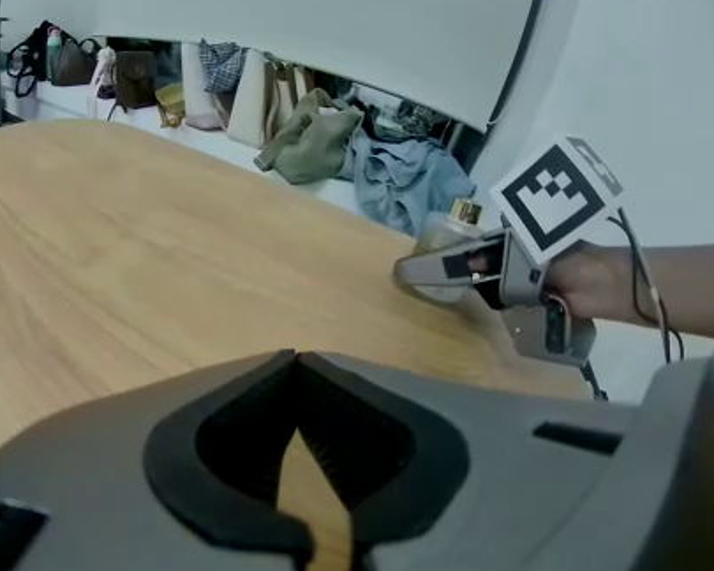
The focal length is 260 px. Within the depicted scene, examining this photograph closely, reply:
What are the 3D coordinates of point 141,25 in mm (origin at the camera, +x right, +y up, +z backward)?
(-803, 991, -493)

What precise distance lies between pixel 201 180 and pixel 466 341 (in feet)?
1.183

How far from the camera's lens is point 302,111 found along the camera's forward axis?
0.534m

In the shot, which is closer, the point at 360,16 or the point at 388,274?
the point at 388,274

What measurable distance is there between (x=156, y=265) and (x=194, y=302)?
51mm

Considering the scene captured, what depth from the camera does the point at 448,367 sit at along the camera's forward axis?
233mm

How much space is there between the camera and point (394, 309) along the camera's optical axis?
25.8cm

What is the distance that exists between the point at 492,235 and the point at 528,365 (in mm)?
162

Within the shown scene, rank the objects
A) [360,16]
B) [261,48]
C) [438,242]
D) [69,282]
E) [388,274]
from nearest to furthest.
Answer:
[69,282], [438,242], [388,274], [360,16], [261,48]

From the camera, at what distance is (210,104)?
536 mm

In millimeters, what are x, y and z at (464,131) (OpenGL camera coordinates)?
(374, 481, -772)

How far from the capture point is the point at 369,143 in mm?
676

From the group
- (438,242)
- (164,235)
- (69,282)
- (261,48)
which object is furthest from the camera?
(261,48)

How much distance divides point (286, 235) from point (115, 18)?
138.9 centimetres

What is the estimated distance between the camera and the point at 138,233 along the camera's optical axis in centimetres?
18.8

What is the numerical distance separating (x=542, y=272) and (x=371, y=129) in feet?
3.319

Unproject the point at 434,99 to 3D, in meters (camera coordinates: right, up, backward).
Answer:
(0.242, 0.504, -0.635)

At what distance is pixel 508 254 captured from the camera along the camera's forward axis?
7.54 inches

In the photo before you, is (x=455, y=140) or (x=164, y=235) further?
(x=455, y=140)

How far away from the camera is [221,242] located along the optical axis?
227 millimetres

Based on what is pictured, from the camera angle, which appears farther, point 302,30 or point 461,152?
point 461,152

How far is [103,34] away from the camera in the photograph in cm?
48.9

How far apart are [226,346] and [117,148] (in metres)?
0.372
